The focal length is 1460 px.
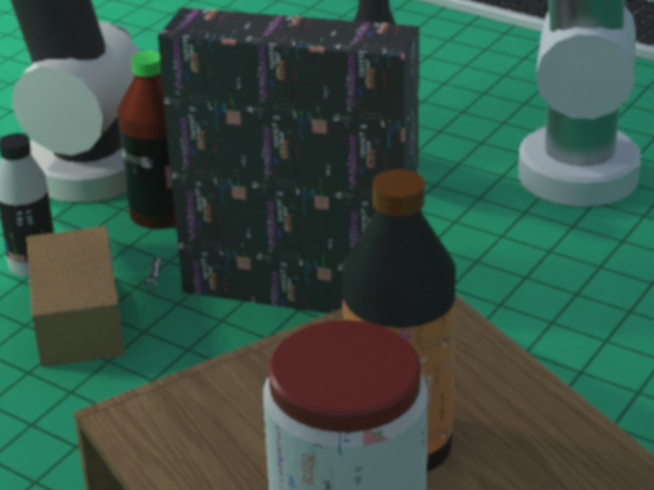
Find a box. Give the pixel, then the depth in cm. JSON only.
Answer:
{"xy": [281, 147], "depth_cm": 125.9}

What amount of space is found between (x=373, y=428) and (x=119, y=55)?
0.828 metres

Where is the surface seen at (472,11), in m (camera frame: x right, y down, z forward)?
(0.184, -0.296, 1.865)

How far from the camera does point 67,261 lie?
132.5cm

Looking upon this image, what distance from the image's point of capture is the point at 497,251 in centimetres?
142.6

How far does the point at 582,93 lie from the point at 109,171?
48.2 centimetres

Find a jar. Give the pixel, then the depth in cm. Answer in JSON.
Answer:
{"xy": [347, 455], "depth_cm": 76.9}

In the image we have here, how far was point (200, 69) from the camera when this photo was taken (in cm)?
123.6

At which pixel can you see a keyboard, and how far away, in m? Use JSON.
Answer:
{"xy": [527, 8], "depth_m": 1.846}

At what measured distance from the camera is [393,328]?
862 mm

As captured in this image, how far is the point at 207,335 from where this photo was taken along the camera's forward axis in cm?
132.4

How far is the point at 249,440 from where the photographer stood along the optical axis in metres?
0.957

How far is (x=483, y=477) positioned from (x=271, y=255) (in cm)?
44.8

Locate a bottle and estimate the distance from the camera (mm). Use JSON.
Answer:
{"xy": [145, 145], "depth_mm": 1418}

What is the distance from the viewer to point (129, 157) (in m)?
1.437

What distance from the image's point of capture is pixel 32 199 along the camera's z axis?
136.5cm

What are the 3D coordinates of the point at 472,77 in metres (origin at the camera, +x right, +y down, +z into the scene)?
(0.170, -0.197, 1.727)
